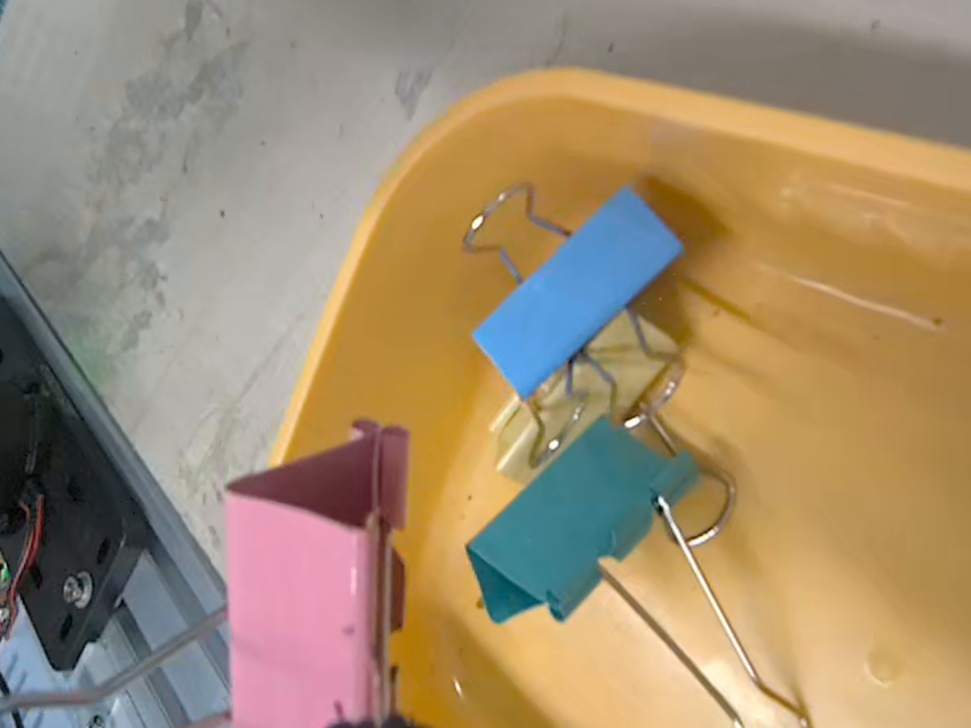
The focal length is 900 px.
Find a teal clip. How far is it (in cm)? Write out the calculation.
Position in the image: (584, 511)
Edges: (486, 613), (647, 447)
Size in pixels = sqrt((647 - 486)^2 + (613 - 447)^2) = 231 px
Physical size: about 5.1 cm
Distance = focal length * physical size / size in pixels = 900 * 5.1 / 231 = 19.9 cm
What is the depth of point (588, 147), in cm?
20.4
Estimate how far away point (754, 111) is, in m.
0.158
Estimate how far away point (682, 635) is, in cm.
21.0
